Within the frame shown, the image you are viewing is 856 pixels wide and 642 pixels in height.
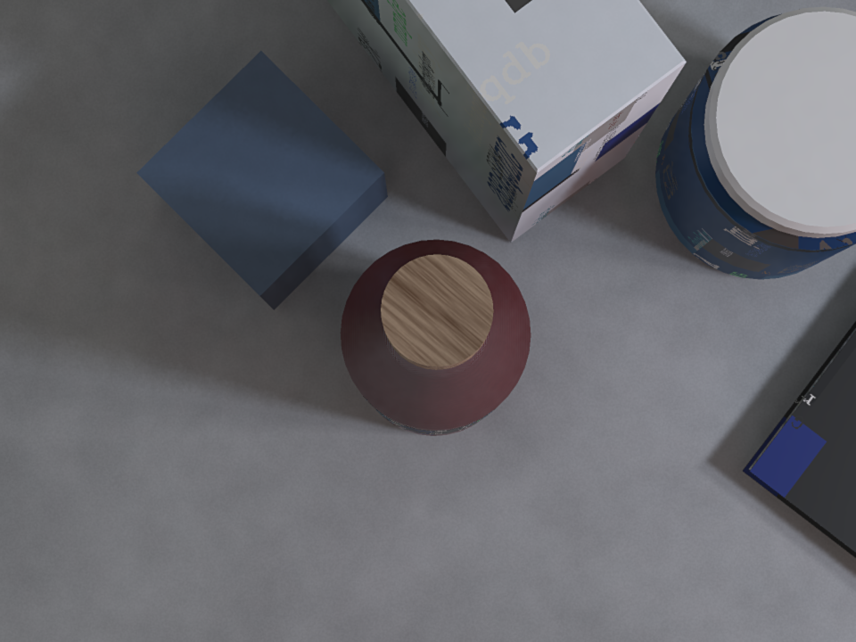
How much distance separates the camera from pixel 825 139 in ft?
2.029

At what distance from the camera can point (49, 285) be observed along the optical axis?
0.743 metres

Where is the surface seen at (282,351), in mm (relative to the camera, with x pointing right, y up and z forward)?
(-56, -12, 741)

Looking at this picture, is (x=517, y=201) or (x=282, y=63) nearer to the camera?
(x=517, y=201)

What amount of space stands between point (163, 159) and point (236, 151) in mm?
26

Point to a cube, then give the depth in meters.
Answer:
[267,179], 0.683 meters

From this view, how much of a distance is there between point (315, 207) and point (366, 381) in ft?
0.360

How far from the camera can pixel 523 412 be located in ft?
2.426

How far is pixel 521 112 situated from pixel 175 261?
22.1 cm

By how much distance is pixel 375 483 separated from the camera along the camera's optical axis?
0.737 metres

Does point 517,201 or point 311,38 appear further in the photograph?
point 311,38

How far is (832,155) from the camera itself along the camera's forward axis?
618 mm

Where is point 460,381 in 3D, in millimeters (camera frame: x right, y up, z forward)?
(10, -18, 568)

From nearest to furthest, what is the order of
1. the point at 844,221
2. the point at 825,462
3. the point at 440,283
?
the point at 440,283, the point at 844,221, the point at 825,462

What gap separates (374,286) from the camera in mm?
584

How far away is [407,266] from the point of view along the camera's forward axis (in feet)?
1.678

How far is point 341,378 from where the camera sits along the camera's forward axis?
29.15 inches

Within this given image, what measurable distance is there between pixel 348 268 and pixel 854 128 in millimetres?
214
